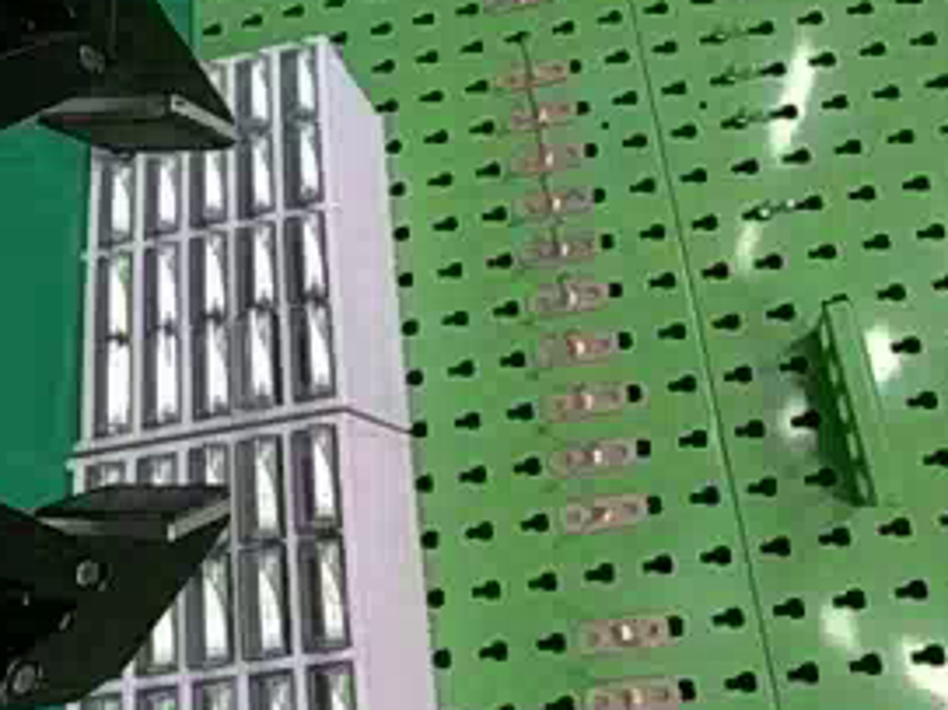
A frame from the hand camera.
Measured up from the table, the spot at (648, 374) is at 0 inches.
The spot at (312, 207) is 6 inches above the table.
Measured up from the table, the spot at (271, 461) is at 7 inches.
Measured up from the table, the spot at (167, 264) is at 6 inches.
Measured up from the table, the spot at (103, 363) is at 6 inches.
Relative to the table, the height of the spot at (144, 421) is 6 inches.
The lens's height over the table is 27 inches.
